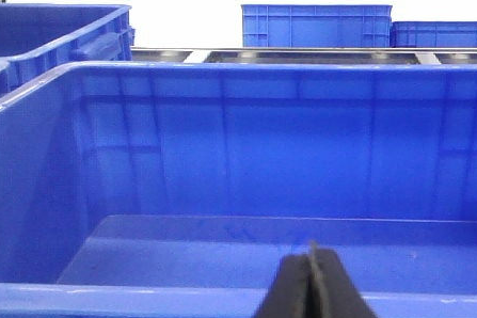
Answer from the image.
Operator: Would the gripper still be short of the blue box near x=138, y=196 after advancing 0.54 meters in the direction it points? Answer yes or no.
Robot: No.
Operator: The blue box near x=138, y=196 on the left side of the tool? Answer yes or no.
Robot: Yes.
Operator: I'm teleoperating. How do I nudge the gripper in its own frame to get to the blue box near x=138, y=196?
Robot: 0.168 meters to the left, 0.161 meters down, 0.379 meters forward.
